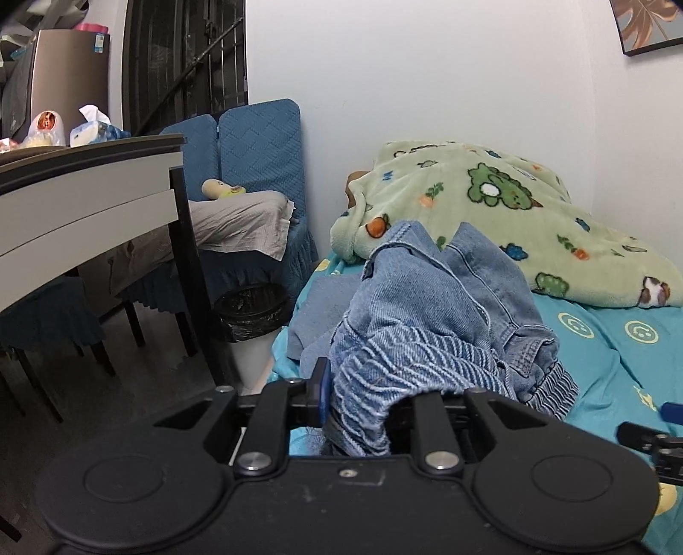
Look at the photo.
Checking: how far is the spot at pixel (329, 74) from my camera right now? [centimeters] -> 100.7 cm.
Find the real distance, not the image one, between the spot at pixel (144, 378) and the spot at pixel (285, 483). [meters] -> 1.171 m.
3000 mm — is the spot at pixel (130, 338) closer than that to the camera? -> Yes.
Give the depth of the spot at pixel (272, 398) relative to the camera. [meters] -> 0.090 m.
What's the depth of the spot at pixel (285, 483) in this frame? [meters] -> 0.053 m.
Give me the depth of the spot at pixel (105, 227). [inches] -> 16.1 in.
